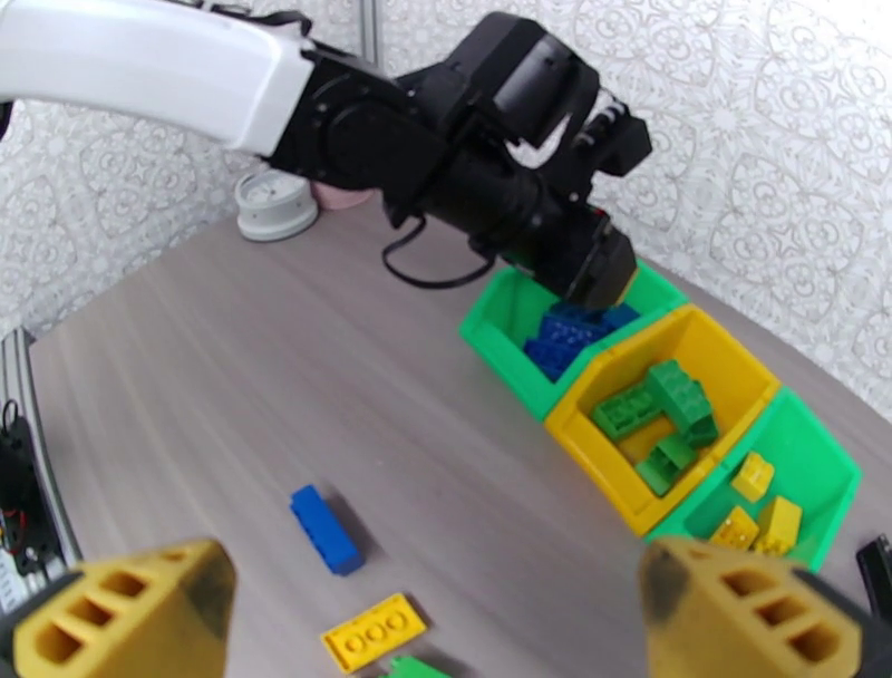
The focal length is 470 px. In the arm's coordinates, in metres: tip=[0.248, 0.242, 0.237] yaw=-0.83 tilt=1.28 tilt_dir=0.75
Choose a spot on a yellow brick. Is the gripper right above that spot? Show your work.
Yellow brick: at (385, 627)
Going straight down, the gripper lands at: (448, 668)
Error right in the picture ≈ -0.042 m
Error up in the picture ≈ 0.029 m
Picture right, in the arm's axes = (cos(yaw), sin(yaw)) = (cos(-0.83), sin(-0.83)) = (0.675, -0.738)
Picture up, in the arm's axes = (-sin(yaw), cos(yaw)) = (0.738, 0.675)
Move = error right * picture right + error up * picture up = -0.042 * (0.675, -0.738) + 0.029 * (0.738, 0.675) = (-0.007, 0.051) m
New position = tip + move = (0.248, 0.242) + (-0.007, 0.051) = (0.241, 0.293) m
Length of the move = sqrt((-0.007)^2 + 0.051^2) = 0.051 m
Lined up (within 0.02 m)? 0.051 >= 0.02, so no
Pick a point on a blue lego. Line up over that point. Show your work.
Blue lego: at (323, 528)
Going straight down, the gripper lands at: (448, 668)
Error right in the picture ≈ -0.084 m
Error up in the picture ≈ 0.092 m
Picture right, in the arm's axes = (cos(yaw), sin(yaw)) = (cos(-0.83), sin(-0.83)) = (0.675, -0.738)
Picture up, in the arm's axes = (-sin(yaw), cos(yaw)) = (0.738, 0.675)
Move = error right * picture right + error up * picture up = -0.084 * (0.675, -0.738) + 0.092 * (0.738, 0.675) = (0.011, 0.124) m
New position = tip + move = (0.248, 0.242) + (0.011, 0.124) = (0.259, 0.366) m
Length of the move = sqrt(0.011^2 + 0.124^2) = 0.124 m
Lined up before the move (within 0.02 m)? 0.124 >= 0.02, so no
